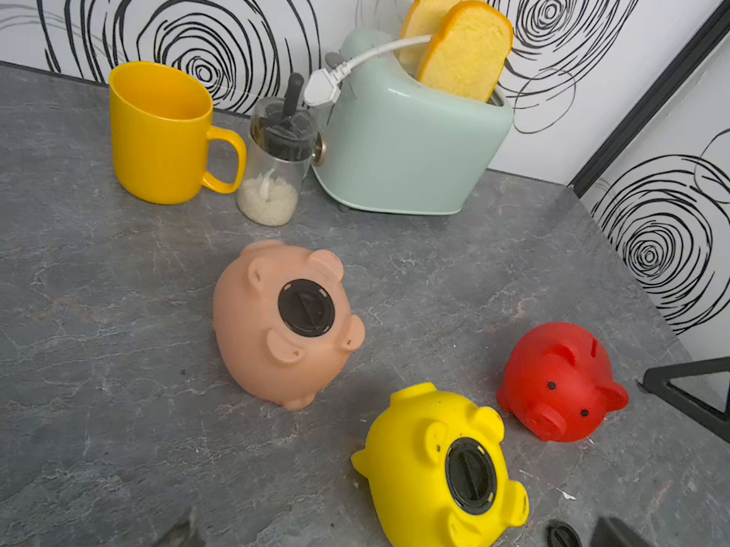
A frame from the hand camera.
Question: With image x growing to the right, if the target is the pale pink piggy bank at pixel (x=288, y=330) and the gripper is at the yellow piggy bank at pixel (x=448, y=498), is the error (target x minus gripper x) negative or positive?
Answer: negative

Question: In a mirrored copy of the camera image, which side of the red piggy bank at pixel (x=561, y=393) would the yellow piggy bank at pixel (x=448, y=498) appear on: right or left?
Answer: right

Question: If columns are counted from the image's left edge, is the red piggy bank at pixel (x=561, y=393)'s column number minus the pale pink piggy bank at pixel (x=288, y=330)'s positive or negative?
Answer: positive

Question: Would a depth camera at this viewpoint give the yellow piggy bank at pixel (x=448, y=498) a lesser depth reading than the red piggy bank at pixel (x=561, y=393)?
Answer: yes

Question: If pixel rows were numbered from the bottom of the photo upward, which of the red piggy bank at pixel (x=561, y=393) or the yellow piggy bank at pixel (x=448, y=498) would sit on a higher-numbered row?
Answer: the red piggy bank

